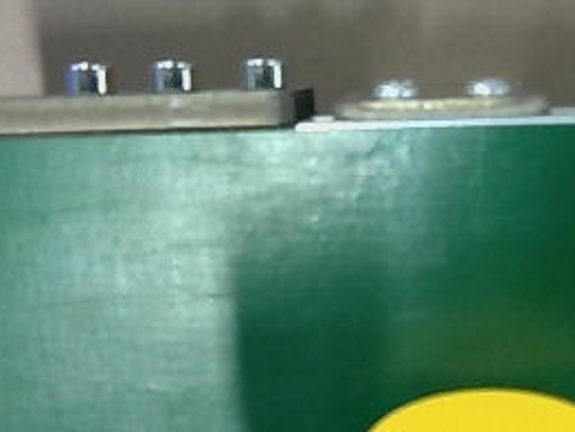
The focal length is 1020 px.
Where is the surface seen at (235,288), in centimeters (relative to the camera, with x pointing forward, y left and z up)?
(16.3, 0.8, -1.1)

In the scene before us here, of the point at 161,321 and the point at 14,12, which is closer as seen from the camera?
the point at 161,321

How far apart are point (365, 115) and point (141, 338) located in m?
0.051

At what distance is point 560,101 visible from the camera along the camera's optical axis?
21.6 centimetres

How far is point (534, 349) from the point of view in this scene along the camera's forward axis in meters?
0.157

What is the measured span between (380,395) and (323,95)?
0.083 metres

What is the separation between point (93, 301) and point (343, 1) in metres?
0.091

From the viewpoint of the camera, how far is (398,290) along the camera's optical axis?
15.9cm

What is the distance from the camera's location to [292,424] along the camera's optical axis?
166mm

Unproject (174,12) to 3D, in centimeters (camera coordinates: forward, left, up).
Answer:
(22.7, 2.5, 4.5)

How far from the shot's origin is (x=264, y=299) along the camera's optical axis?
16.3 centimetres

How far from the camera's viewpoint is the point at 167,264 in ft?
0.539

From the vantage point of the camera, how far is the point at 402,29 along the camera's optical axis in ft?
0.718

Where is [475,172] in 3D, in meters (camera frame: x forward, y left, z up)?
(0.153, -0.029, 0.007)

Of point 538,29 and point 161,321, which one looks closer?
point 161,321

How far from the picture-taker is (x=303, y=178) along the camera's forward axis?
0.158 m

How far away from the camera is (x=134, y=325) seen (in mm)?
167

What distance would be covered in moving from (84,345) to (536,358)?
7.2 cm

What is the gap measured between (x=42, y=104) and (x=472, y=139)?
0.218ft
